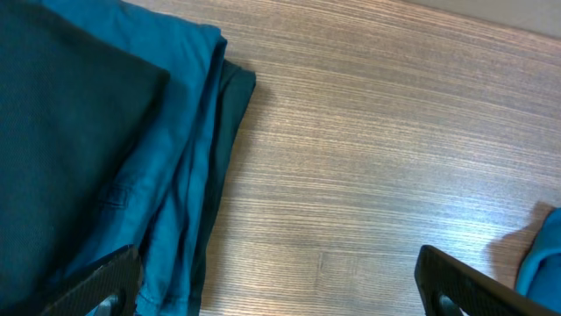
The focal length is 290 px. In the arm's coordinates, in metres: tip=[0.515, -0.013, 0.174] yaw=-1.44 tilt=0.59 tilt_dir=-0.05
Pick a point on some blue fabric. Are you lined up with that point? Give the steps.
Blue fabric: at (538, 282)
Going straight down, the gripper lands at: (256, 216)
Offset right in the picture ≈ 0.297 m
Offset up in the picture ≈ -0.066 m
Picture right, in the arm's axes = (cos(yaw), sin(yaw)) = (cos(-1.44), sin(-1.44)) = (0.130, -0.991)
Picture up, in the arm's axes = (-sin(yaw), cos(yaw)) = (0.991, 0.130)
Move = offset right * picture right + offset up * picture up = 0.297 * (0.130, -0.991) + (-0.066) * (0.991, 0.130) = (-0.027, -0.303) m
Goal = tip + move = (0.515, -0.013) + (-0.027, -0.303) = (0.488, -0.316) m
Length of the move = sqrt((-0.027)^2 + (-0.303)^2) = 0.304 m
Lined up (within 0.02 m)? 0.304 >= 0.02, so no
